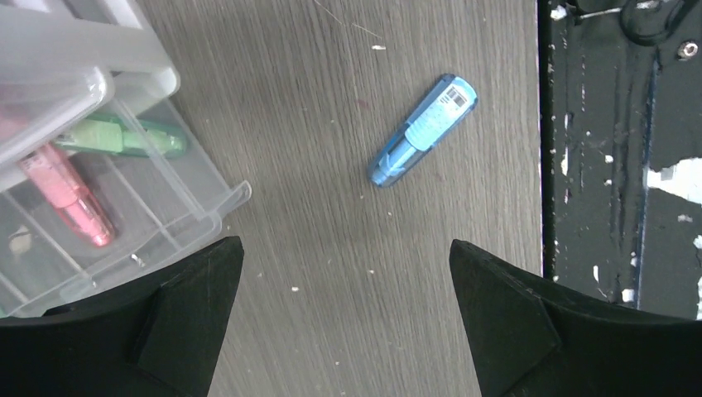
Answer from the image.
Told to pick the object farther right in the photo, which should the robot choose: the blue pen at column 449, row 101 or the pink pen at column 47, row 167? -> the blue pen
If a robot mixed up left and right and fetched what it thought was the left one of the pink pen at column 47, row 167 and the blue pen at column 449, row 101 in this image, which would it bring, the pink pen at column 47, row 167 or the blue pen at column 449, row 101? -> the blue pen
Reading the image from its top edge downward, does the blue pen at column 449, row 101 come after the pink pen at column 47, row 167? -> no
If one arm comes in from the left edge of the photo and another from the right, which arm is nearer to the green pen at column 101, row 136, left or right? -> left
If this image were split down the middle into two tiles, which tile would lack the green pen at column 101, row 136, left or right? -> right
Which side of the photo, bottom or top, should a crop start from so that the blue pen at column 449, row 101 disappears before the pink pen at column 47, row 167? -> top
